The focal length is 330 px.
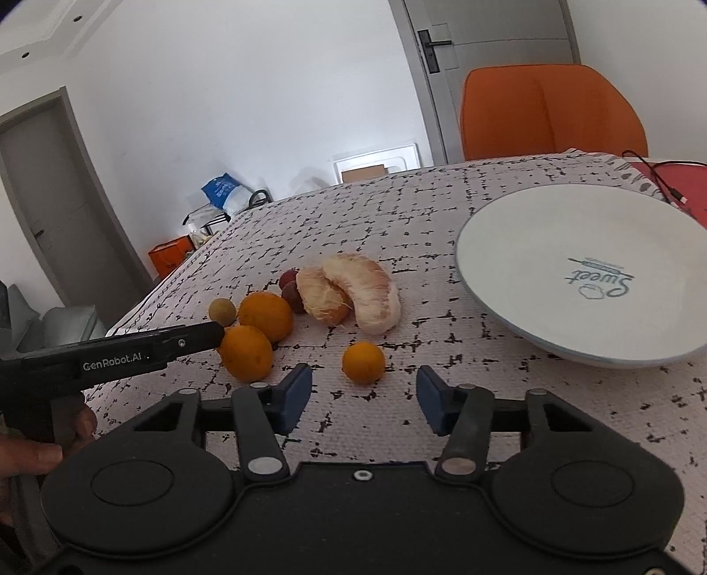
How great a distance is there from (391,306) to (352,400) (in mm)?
69

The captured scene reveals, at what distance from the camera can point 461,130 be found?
606 millimetres

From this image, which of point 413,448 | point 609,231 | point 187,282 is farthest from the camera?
point 187,282

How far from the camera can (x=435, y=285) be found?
0.249m

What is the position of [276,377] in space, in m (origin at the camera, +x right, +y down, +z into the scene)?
(-0.060, 0.059, 0.217)

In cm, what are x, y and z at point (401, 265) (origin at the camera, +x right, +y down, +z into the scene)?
(3.3, -2.4, 28.6)

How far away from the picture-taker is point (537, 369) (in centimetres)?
16.2

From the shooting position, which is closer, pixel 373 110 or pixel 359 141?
pixel 373 110

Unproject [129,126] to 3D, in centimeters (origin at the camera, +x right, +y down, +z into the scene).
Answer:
(-175.0, -123.8, 176.7)

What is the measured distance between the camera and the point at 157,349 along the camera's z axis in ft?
0.529

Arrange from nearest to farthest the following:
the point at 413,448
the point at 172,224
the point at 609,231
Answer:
1. the point at 413,448
2. the point at 609,231
3. the point at 172,224

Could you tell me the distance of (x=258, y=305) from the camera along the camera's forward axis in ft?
0.777

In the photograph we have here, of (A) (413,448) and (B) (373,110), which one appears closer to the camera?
(A) (413,448)

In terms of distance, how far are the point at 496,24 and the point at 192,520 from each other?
1.819m

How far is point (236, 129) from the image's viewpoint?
172.8 centimetres

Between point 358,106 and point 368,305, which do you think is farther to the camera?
point 358,106

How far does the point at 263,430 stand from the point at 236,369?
15.7 cm

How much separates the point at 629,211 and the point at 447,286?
0.179 metres

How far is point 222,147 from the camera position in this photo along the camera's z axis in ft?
5.959

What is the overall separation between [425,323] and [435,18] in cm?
165.7

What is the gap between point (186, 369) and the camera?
253mm

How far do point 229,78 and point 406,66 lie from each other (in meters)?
1.025

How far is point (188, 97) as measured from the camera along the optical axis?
1614 mm
